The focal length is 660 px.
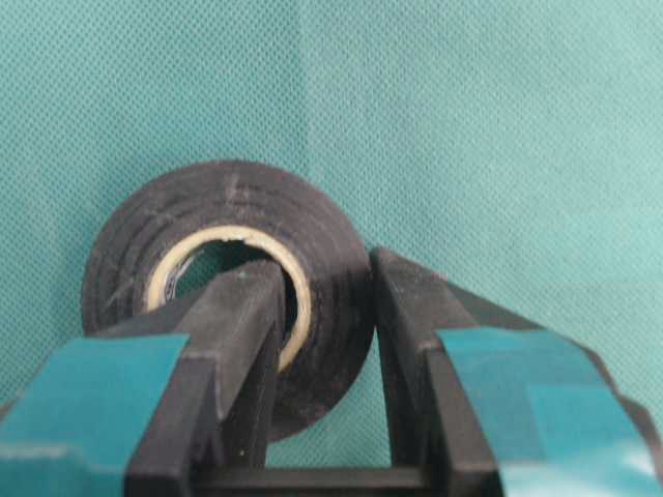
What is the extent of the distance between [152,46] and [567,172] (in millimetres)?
100

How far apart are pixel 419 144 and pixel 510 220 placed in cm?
2.8

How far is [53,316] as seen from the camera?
0.511ft

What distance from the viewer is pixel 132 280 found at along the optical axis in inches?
5.91

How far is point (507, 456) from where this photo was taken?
65 millimetres

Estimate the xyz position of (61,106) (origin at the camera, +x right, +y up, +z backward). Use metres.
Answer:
(-0.059, 0.031, -0.148)

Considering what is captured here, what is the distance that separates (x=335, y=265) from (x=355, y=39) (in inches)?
2.02

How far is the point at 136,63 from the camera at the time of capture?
14.7 cm

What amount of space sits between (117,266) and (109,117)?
0.111ft

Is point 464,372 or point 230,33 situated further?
point 230,33

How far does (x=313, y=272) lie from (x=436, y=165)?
0.125 ft

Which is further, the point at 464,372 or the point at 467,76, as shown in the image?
the point at 467,76

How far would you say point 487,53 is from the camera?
0.492 ft

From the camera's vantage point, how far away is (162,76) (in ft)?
0.484

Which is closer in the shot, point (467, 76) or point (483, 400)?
point (483, 400)

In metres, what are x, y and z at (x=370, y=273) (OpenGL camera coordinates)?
(0.011, -0.007, -0.152)

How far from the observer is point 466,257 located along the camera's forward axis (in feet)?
0.515

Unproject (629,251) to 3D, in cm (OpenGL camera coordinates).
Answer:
(7.5, -0.2, -15.9)

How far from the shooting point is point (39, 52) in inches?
5.78

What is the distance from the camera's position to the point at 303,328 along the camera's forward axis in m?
0.152
